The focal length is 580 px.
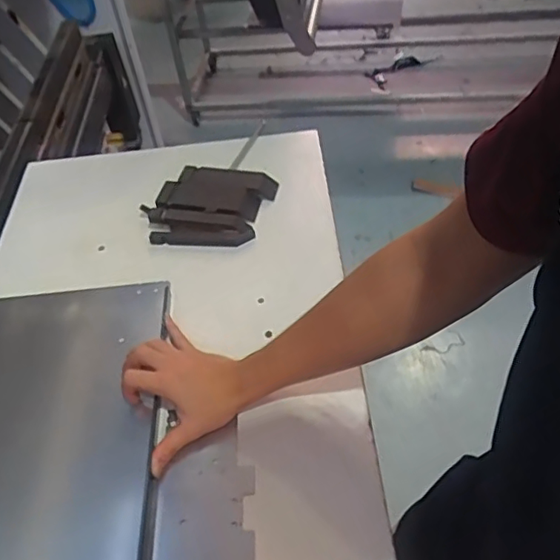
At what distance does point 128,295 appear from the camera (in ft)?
2.608

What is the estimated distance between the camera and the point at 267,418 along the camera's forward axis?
25.25 inches

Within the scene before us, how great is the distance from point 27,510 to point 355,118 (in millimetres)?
1913

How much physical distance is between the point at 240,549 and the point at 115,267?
0.429 metres

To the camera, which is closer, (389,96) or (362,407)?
(362,407)

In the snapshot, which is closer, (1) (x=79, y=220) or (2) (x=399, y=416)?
(1) (x=79, y=220)

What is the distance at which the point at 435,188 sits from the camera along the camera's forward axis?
2.186m

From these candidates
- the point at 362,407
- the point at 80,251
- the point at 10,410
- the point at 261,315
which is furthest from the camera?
the point at 10,410

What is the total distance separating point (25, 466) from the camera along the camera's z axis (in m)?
1.090

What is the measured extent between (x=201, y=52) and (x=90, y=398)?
203.1cm

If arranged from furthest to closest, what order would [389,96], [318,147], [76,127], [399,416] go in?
1. [389,96]
2. [399,416]
3. [76,127]
4. [318,147]

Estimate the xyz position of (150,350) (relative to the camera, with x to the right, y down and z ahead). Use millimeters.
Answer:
(-148, 80, 662)

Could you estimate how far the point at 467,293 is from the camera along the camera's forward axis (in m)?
0.487

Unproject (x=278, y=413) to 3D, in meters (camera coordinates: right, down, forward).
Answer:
(-0.002, 0.148, 0.644)

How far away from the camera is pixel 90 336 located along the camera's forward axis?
1.173m

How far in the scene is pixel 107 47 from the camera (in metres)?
1.455

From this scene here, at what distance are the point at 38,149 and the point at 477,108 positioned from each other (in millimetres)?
1870

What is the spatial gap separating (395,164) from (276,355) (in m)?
1.849

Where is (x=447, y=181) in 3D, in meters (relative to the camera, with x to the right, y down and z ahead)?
(0.629, -0.368, 2.183)

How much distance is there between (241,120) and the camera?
2533 millimetres

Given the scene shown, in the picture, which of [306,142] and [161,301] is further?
[306,142]

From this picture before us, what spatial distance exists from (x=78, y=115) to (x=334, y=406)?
3.187 feet

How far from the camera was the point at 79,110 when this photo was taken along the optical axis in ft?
4.276
